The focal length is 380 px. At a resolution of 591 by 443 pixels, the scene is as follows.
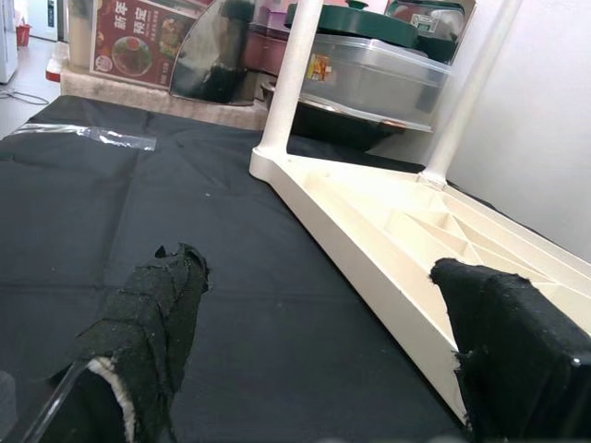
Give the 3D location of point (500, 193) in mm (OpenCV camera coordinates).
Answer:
(432, -60, 803)

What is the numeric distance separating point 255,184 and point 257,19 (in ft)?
2.416

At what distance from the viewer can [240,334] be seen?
25.7 cm

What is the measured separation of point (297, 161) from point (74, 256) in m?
0.360

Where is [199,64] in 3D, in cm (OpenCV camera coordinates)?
(-25.6, -40.6, 96.3)

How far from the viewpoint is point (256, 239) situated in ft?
1.259

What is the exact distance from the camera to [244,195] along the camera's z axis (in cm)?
48.3

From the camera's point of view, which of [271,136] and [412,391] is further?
[271,136]

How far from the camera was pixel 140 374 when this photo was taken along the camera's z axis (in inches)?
2.53

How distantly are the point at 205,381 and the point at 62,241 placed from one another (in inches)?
6.84

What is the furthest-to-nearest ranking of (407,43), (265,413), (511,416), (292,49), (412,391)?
(407,43)
(292,49)
(412,391)
(265,413)
(511,416)

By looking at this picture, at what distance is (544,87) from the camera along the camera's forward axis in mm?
735

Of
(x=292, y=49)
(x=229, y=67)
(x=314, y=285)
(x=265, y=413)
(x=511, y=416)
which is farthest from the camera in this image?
(x=229, y=67)

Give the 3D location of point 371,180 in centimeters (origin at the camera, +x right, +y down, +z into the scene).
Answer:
(12.0, -6.7, 61.9)

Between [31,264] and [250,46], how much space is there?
96.9 cm

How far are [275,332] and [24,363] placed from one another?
5.78 inches

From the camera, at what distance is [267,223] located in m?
0.425

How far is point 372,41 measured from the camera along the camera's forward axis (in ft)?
2.565

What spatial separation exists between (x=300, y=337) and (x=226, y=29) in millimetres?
948

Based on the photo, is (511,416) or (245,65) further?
(245,65)

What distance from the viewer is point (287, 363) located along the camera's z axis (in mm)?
246

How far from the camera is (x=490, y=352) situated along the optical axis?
0.078 m

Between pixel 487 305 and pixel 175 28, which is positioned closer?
pixel 487 305
